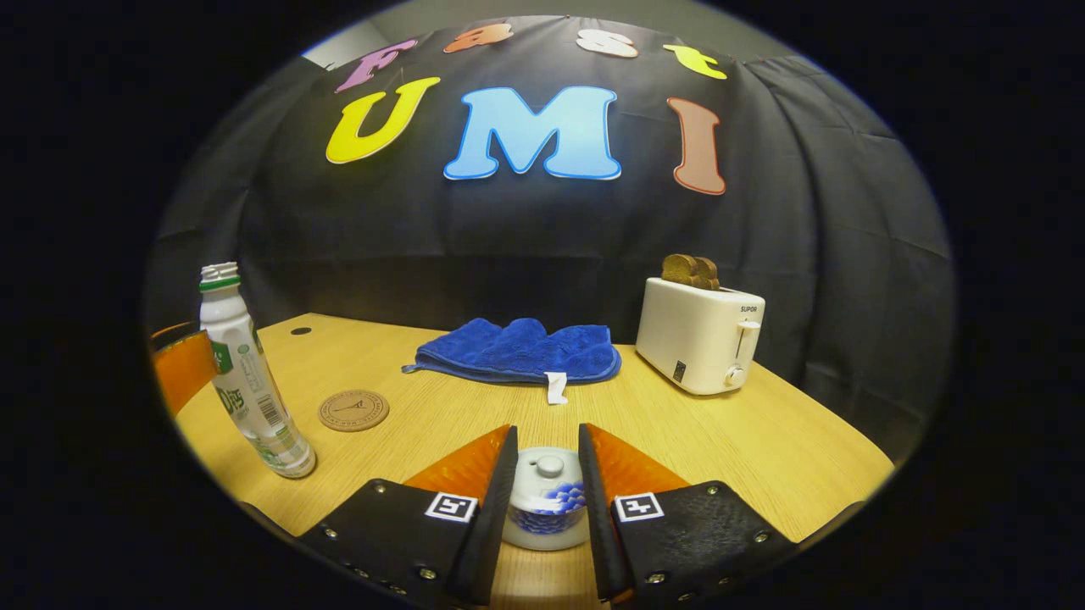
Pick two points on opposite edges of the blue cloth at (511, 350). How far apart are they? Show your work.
Actual span ≈ 27.0 cm
Edge pixels: (419, 347), (618, 354)
Span in the image = √((618 - 419)² + (354 - 347)²) = 199 px
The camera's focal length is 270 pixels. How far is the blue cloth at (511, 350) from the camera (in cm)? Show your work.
Depth = focal length · actual span / span in the image = 270 · 27.0 / 199 = 36.6 cm
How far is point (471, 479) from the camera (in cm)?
8.5
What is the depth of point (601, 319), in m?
0.496
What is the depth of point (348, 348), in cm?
35.7
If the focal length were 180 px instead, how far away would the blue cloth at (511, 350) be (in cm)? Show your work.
Depth = focal length · actual span / span in the image = 180 · 27.0 / 199 = 24.4 cm
